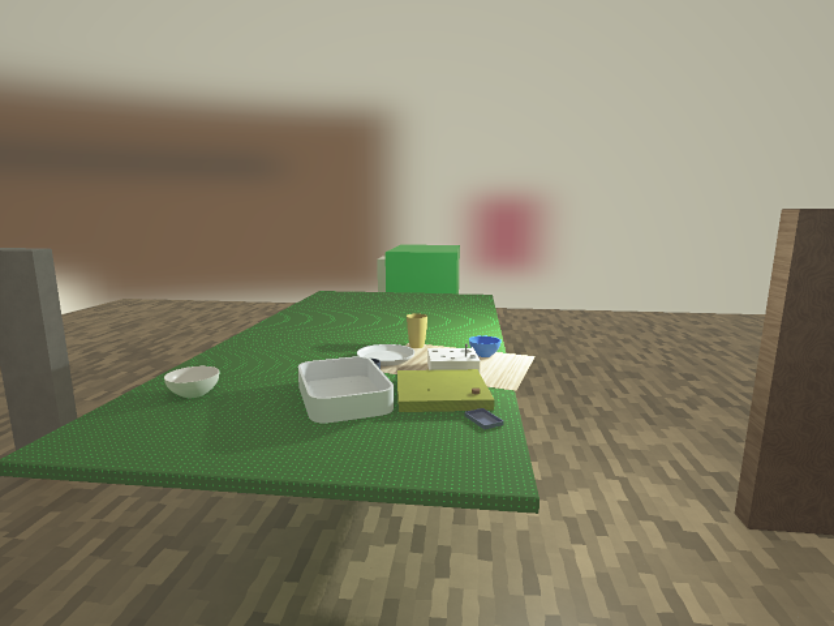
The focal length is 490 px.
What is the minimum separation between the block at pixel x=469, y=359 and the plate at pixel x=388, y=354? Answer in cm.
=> 4 cm.
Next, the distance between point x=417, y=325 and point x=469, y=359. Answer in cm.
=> 29 cm.
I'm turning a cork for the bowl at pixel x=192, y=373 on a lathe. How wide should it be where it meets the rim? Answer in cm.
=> 12 cm.
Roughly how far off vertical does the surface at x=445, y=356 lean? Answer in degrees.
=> 88°.
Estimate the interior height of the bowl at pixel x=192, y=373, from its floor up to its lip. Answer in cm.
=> 5 cm.
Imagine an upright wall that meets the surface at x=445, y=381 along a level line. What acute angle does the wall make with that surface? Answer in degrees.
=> 90°.
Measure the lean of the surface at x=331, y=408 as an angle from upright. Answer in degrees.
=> 0°.
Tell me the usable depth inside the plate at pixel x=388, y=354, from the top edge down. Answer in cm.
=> 2 cm.
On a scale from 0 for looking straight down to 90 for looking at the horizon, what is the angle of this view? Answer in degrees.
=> 78°.
